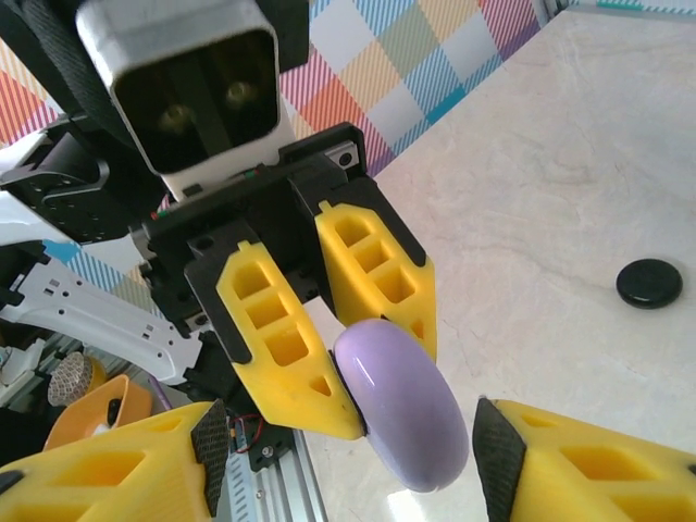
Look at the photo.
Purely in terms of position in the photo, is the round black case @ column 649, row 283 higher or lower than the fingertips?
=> Higher.
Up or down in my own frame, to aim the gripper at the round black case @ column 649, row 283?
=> Down.
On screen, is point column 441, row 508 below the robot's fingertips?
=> Yes.
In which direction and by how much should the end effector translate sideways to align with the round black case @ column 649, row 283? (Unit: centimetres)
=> Right: 27.2 centimetres.
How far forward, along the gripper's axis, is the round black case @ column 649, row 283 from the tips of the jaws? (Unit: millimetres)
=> 265 millimetres.
